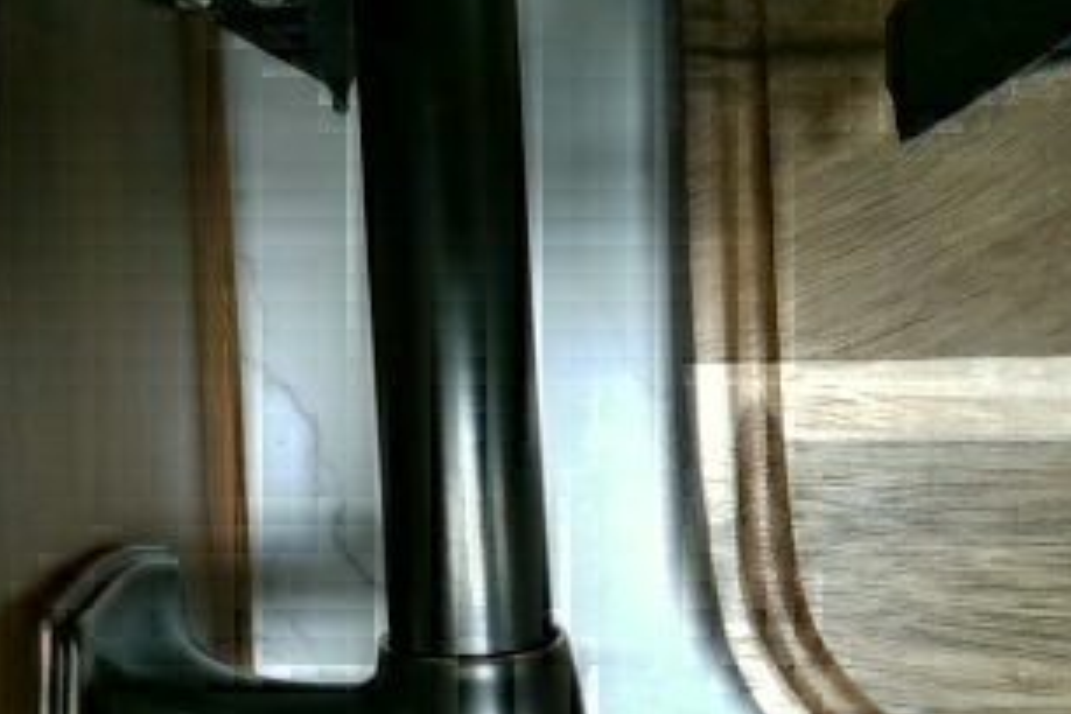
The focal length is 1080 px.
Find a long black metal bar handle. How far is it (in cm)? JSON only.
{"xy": [428, 397], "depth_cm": 13.3}
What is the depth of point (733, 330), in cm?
19.7
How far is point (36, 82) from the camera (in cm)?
12.7
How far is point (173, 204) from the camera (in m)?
0.185
